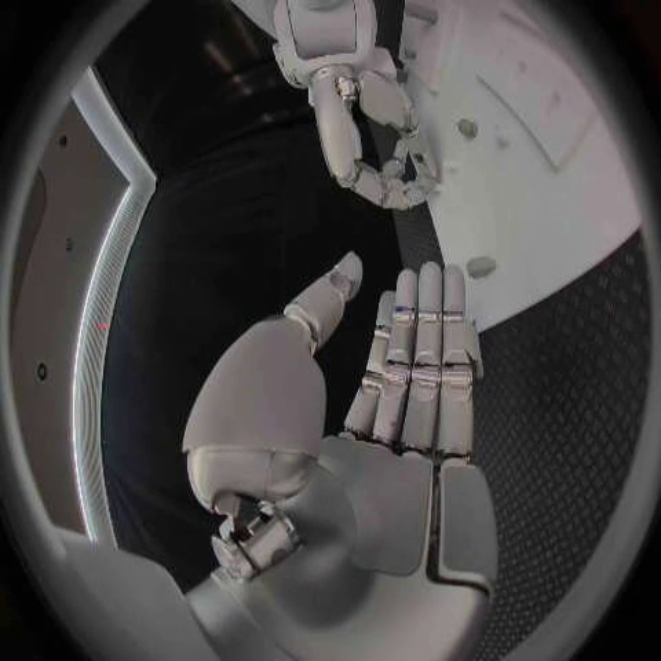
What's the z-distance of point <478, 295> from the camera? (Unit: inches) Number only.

6.5

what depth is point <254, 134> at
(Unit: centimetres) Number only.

108.5

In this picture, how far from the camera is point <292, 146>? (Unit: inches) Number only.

37.5

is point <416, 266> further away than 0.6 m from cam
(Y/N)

N

